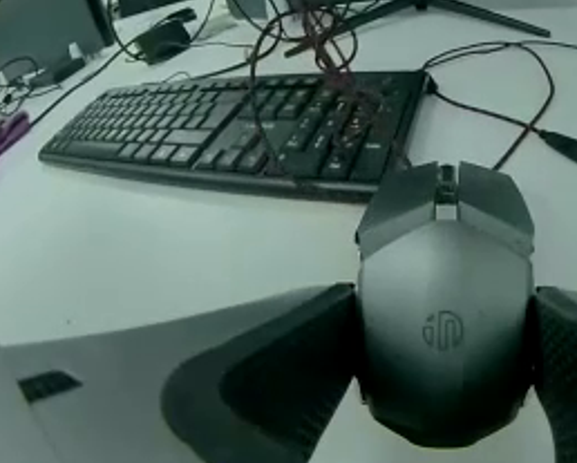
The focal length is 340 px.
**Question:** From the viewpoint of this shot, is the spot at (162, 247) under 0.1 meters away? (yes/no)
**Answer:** No.

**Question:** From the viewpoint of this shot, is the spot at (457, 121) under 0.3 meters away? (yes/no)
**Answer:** Yes.

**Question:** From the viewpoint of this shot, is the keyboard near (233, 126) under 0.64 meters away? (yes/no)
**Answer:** Yes.

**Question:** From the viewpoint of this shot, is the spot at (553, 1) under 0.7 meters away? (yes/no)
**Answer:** Yes.

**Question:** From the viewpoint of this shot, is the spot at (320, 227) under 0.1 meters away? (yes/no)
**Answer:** No.

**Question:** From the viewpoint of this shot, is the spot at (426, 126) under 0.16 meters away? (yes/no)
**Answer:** No.

